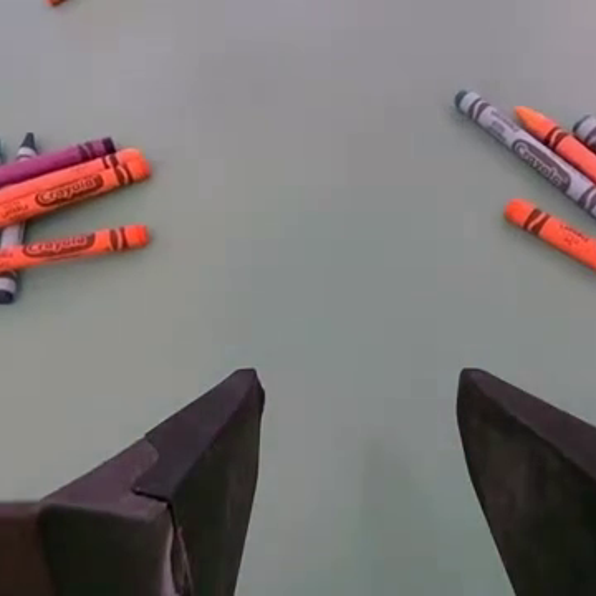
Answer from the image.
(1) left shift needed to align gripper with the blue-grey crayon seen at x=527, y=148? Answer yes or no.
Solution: no
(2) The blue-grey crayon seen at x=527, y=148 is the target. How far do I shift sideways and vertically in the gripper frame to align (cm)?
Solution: right 7.7; up 4.0
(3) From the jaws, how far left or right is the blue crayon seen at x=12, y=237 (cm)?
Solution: left 13.8
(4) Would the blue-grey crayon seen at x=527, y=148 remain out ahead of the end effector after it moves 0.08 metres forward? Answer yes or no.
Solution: yes
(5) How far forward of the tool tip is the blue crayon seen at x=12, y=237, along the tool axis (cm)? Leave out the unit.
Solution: 12.6
